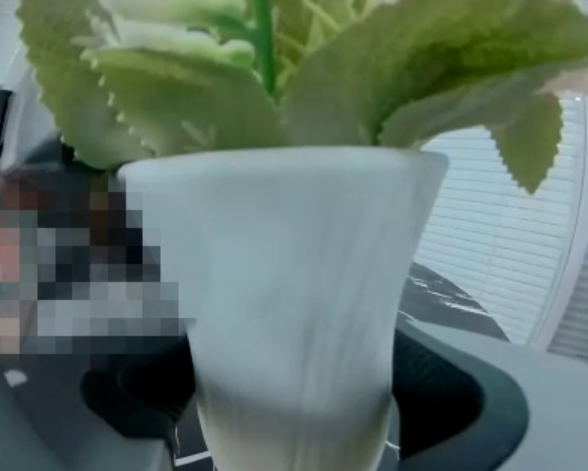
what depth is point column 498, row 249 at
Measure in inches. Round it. Point column 498, row 249 appears at a camera distance of 15 in.
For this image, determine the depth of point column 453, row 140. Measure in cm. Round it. Seen from the camera, point column 453, row 140 lies at a depth of 41 cm.
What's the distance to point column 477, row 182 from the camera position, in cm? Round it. In camera coordinates, point column 477, row 182 has a depth of 40 cm.
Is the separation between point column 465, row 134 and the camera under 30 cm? No.
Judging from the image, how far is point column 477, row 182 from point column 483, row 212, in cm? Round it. The estimated distance from point column 483, row 212 to point column 477, row 182 is 7 cm.
